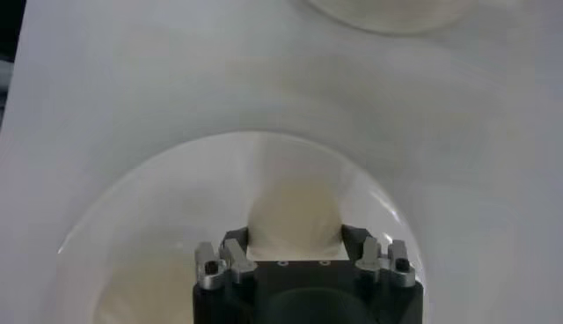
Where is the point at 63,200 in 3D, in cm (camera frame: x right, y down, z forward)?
(-17.1, 2.6, 22.3)

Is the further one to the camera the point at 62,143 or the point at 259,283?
the point at 62,143

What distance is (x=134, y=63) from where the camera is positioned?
0.23m

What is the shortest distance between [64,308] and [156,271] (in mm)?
66

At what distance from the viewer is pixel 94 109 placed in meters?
0.23

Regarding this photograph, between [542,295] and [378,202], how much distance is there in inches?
8.89

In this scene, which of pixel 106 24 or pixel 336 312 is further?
pixel 106 24

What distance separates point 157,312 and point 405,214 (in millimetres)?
230

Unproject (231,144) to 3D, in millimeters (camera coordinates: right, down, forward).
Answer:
(-41, -18, 228)

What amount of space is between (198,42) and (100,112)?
3.79 inches

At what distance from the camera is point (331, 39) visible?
0.26m

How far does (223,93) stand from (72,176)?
5.33 inches

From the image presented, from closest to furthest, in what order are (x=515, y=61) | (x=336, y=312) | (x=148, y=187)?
(x=336, y=312)
(x=148, y=187)
(x=515, y=61)

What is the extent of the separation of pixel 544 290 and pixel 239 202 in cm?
33.1

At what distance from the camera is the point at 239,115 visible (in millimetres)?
246

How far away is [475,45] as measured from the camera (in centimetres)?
28.6

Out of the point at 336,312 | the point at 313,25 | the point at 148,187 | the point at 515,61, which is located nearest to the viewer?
the point at 336,312

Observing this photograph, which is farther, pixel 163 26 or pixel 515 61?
pixel 515 61

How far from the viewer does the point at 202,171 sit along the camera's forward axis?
9.03 inches

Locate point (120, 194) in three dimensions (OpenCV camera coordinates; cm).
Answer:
(-12.3, 2.0, 21.7)

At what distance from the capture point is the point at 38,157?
8.68 inches

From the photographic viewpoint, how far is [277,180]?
23.7 centimetres

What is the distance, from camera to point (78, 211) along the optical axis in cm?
22.5
